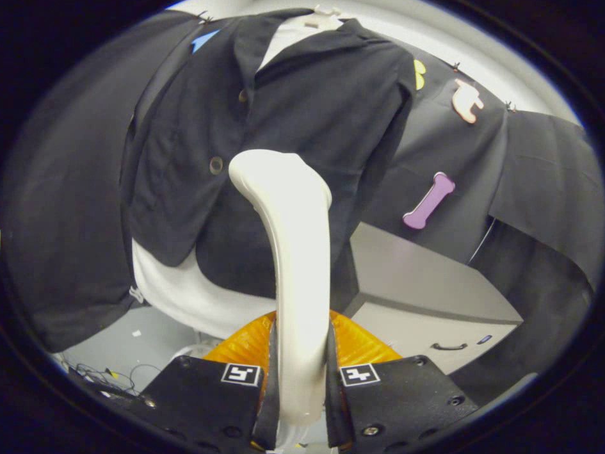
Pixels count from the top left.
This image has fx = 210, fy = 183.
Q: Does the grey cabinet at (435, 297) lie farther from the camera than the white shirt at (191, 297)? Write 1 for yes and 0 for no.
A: 0
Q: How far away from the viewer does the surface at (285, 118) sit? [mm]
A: 240 mm
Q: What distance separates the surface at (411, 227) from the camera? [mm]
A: 805 mm
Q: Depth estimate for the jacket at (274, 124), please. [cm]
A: 24 cm
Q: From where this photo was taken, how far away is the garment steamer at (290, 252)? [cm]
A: 12 cm
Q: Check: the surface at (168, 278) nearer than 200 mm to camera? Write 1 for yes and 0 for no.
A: 0
